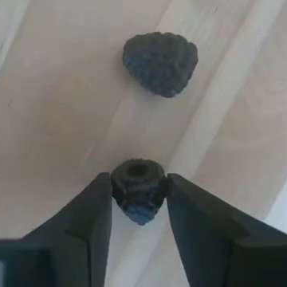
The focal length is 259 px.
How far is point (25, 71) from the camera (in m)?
0.10
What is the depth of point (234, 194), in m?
0.12
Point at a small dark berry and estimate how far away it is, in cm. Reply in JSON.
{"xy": [137, 190], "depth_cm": 9.7}
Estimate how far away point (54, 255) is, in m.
0.05
